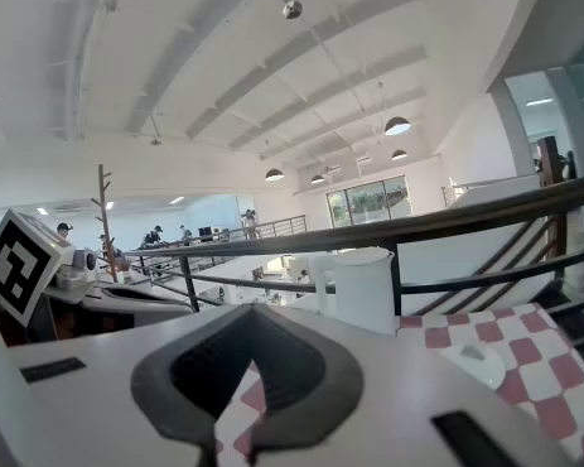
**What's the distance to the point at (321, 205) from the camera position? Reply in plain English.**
Looks like 6.68 meters.

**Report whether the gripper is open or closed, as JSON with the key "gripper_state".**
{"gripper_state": "open"}

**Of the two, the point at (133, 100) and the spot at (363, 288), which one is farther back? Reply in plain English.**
The point at (133, 100), I'd say.

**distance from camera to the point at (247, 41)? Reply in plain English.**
Roughly 2.01 meters.

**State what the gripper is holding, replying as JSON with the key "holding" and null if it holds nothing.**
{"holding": null}

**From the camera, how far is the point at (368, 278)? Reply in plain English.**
That's 0.43 meters.

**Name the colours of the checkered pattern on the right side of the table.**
Red and white

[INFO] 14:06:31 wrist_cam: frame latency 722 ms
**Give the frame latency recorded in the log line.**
722 ms

